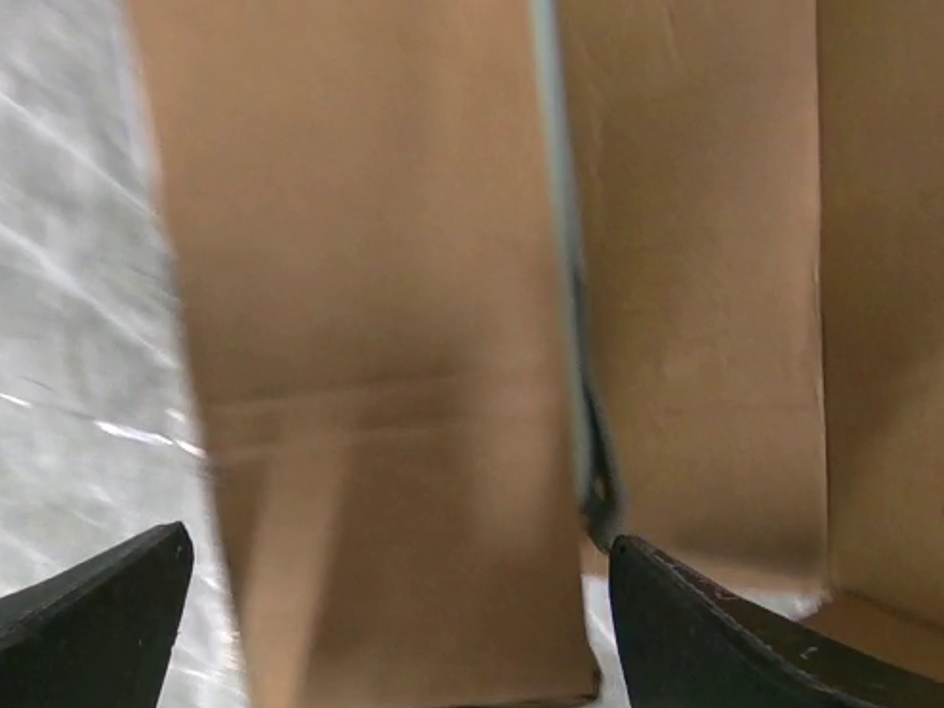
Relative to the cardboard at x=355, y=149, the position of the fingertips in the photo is lower.
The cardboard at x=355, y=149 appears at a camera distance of 5.0 inches.
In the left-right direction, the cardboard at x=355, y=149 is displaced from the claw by 0.3 inches left.
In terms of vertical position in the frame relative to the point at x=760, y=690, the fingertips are further up.
